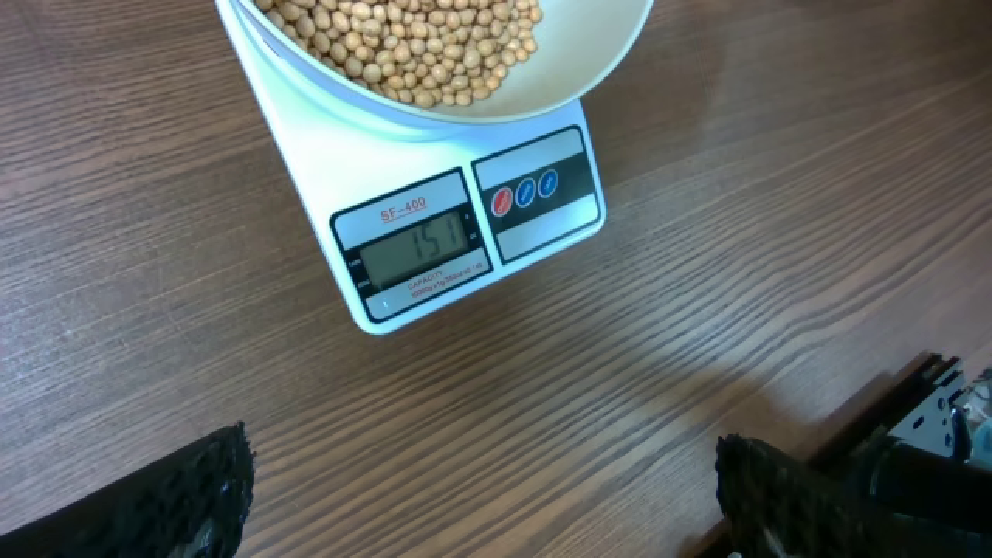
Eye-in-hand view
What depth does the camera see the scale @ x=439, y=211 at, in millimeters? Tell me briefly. In camera coordinates, the scale @ x=439, y=211 has a depth of 243 millimeters.
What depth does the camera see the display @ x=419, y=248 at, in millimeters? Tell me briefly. In camera coordinates, the display @ x=419, y=248 has a depth of 243 millimeters.
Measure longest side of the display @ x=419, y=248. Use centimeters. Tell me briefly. The estimate for the length of the display @ x=419, y=248 is 5.0 centimeters.
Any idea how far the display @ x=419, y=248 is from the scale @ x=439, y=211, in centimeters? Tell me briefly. From the display @ x=419, y=248 to the scale @ x=439, y=211 it is 2.0 centimeters.
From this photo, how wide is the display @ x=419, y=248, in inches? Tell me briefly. A gripper closing on the display @ x=419, y=248 needs an opening of about 0.8 inches.
